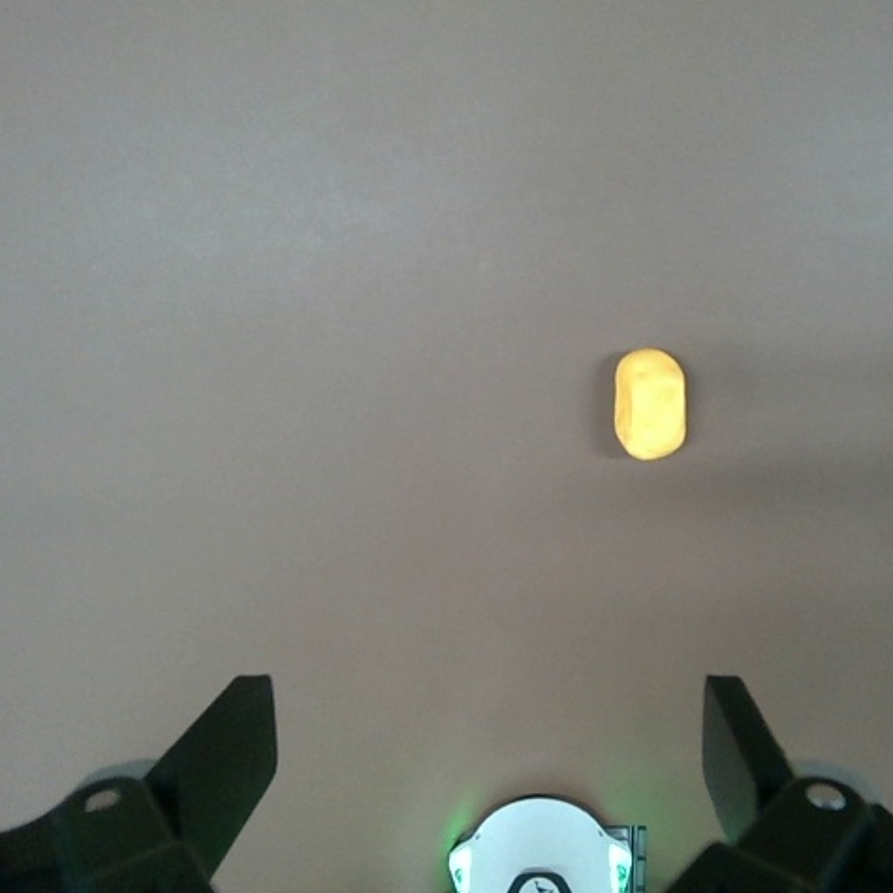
100 mm: is the potato located at (651,405) wider than that?
A. No B. Yes
=> A
how big is the potato located at (651,405) lengthwise
A. 169 mm B. 93 mm C. 28 mm D. 51 mm
=> B
What depth would a depth sensor at the camera report for the potato located at (651,405)?
A. 199 mm B. 598 mm C. 114 mm D. 345 mm
=> B
